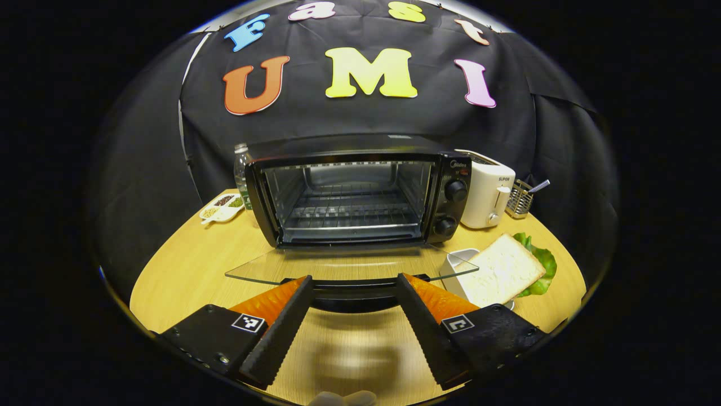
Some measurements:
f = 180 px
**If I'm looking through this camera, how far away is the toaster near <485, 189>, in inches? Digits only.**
11

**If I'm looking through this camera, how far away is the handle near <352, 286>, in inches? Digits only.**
6

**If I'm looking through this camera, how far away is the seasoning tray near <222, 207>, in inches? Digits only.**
16

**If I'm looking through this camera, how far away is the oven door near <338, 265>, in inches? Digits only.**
11

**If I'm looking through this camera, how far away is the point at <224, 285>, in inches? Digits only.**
8

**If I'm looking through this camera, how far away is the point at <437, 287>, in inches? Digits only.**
4

